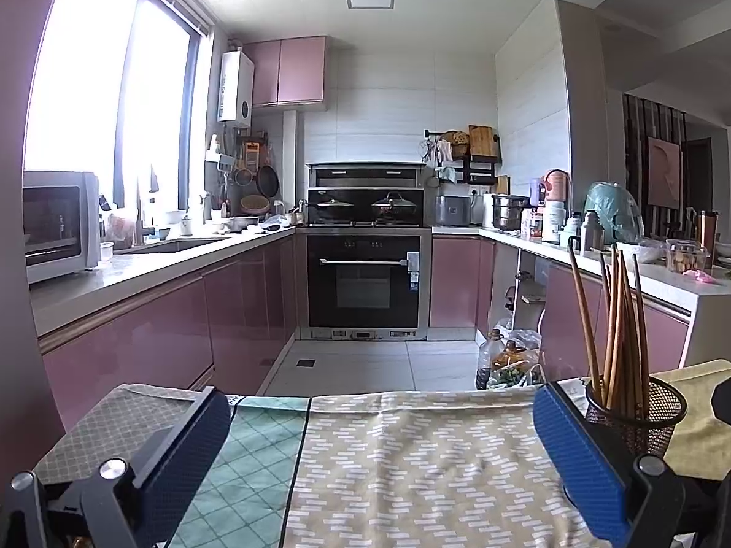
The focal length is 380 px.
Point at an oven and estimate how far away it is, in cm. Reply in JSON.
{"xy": [366, 283], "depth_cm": 255.7}
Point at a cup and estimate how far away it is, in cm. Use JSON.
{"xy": [639, 424], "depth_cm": 20.1}
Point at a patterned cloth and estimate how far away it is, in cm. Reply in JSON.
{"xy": [409, 498], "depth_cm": 27.1}
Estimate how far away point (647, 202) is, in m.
3.014
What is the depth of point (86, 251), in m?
0.710
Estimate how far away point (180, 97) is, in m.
2.009
